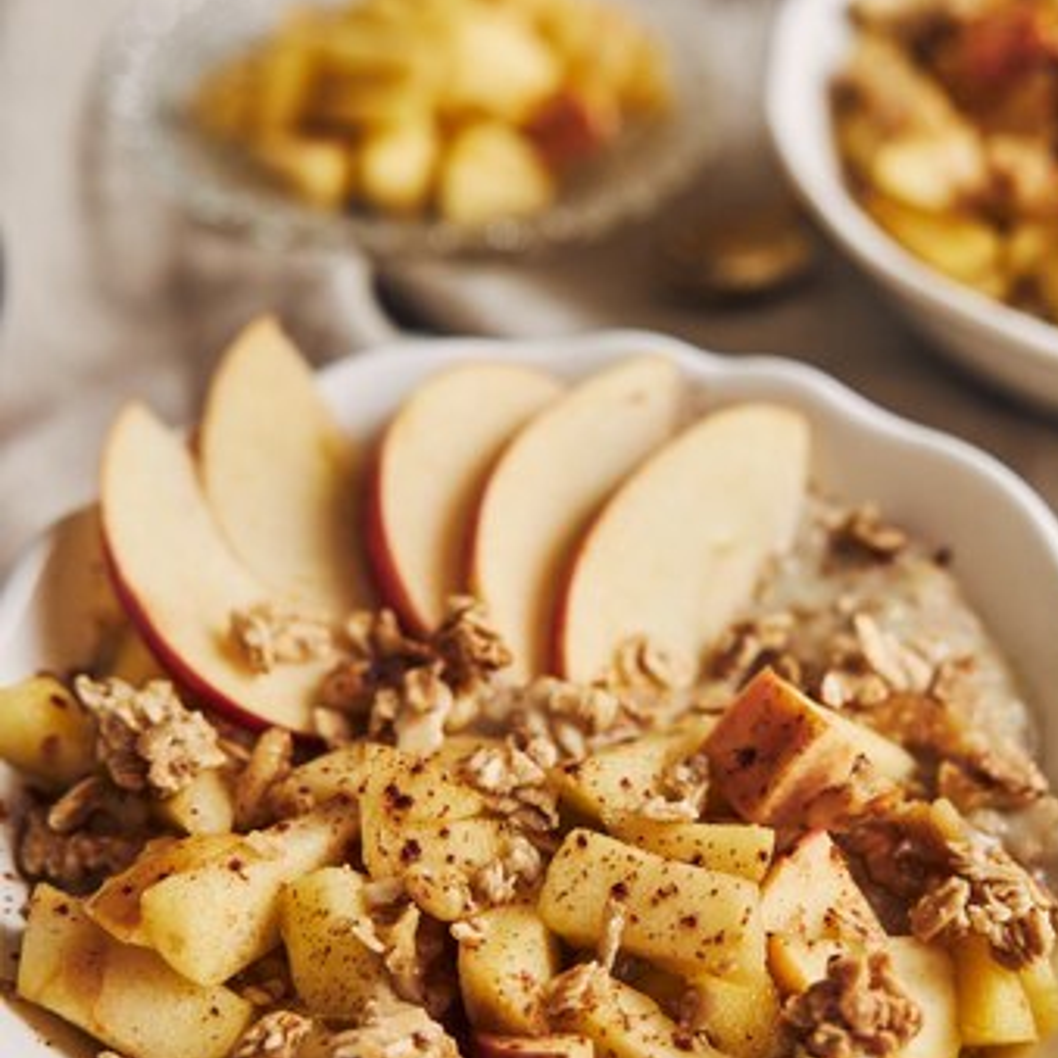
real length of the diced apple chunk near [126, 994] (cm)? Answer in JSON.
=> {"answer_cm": 3.1}
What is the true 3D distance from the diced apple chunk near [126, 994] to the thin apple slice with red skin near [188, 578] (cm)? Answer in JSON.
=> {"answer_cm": 7.4}
